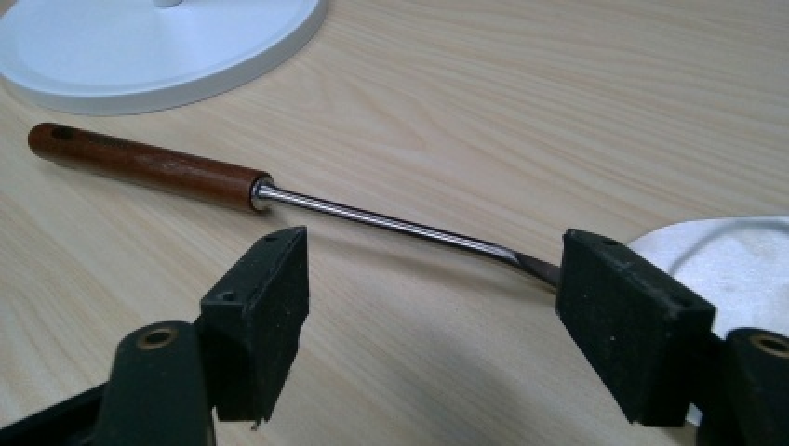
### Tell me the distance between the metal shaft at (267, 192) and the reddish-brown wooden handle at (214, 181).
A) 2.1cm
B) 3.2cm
A

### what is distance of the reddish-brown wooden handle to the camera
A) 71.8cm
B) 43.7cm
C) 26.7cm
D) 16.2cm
D

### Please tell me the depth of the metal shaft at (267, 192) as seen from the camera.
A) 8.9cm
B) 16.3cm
B

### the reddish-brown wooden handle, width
1.8cm.

